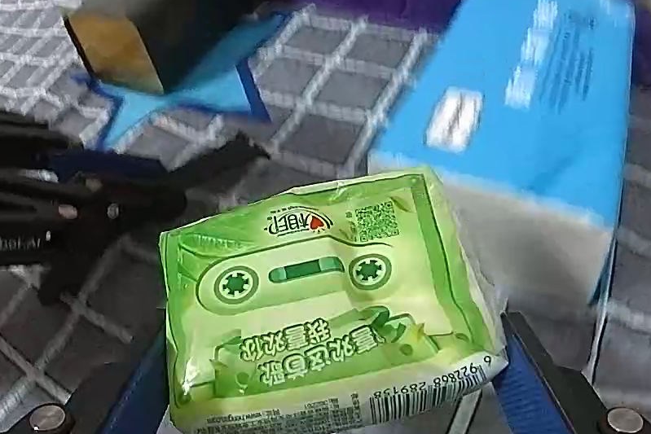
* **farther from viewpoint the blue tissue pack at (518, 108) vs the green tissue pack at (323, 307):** blue tissue pack
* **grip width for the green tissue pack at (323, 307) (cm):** 7.0
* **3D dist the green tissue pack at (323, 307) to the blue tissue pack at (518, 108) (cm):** 10.8
